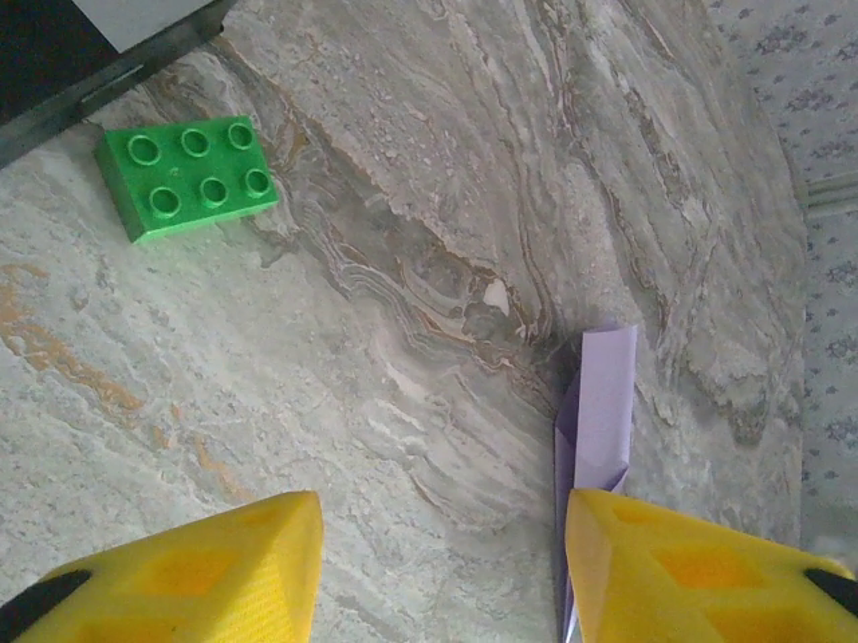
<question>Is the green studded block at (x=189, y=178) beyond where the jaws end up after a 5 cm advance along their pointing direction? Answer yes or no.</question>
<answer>yes</answer>
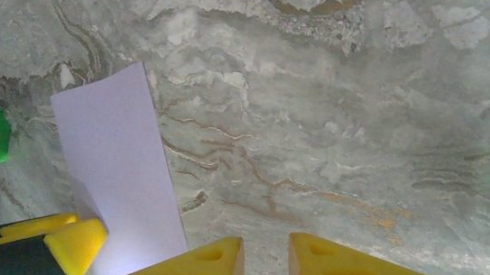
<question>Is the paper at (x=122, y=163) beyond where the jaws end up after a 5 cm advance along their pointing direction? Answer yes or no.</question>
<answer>yes</answer>
